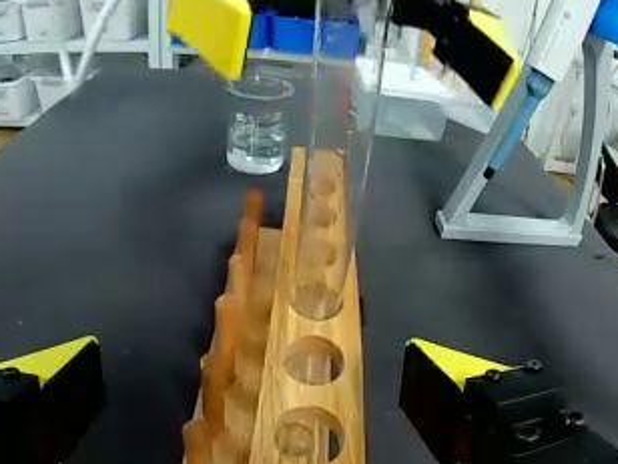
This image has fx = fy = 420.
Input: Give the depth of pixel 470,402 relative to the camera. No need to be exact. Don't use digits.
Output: eight centimetres
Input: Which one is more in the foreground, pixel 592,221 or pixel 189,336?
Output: pixel 189,336
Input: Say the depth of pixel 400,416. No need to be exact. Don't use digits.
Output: twenty-two centimetres
